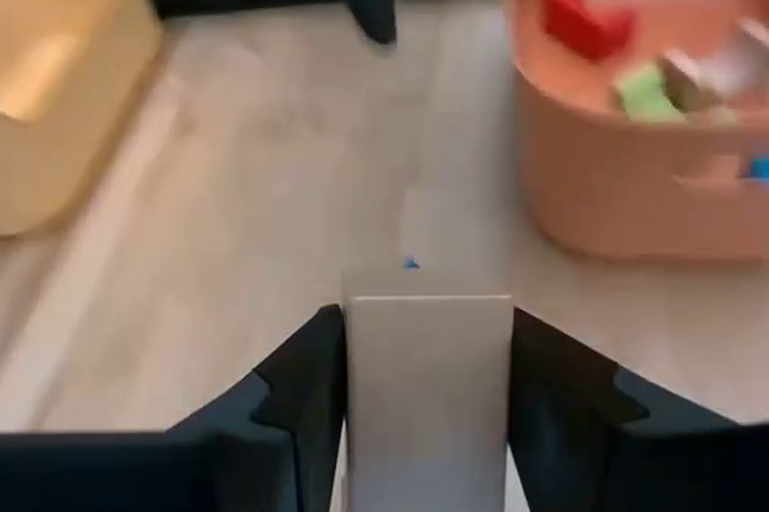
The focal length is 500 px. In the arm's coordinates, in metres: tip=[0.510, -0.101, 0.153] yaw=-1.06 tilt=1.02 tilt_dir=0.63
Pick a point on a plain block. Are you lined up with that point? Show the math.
Plain block: at (428, 389)
Spot straight below the gripper: (415, 326)
Gap right in the picture ≈ 0.002 m
Gap up in the picture ≈ -0.018 m
Picture right, in the arm's axes = (cos(yaw), sin(yaw)) = (cos(-1.06), sin(-1.06)) = (0.489, -0.872)
Picture up, in the arm's axes = (-sin(yaw), cos(yaw)) = (0.872, 0.489)
Move = gap right × picture right + gap up × picture up = 0.002 × (0.489, -0.872) + (-0.018) × (0.872, 0.489) = (-0.015, -0.011) m
Goal = tip + move = (0.510, -0.101) + (-0.015, -0.011) = (0.495, -0.112) m
Distance to move = √((-0.015)² + (-0.011)²) = 0.019 m
Lined up (within 0.02 m)? 0.019 < 0.02, so yes
